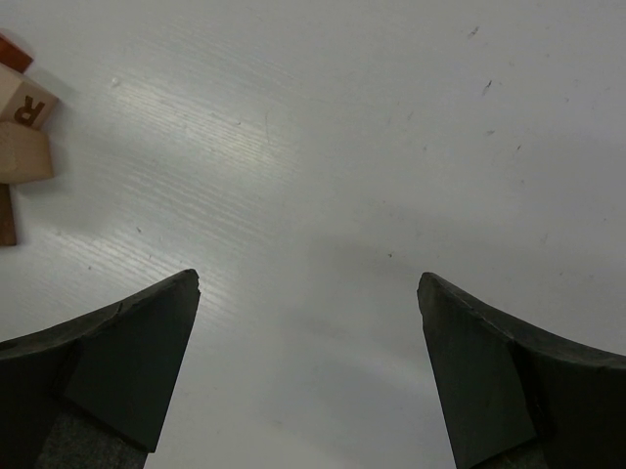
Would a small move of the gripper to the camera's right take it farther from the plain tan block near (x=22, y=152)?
yes
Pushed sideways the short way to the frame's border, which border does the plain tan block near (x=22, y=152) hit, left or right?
left
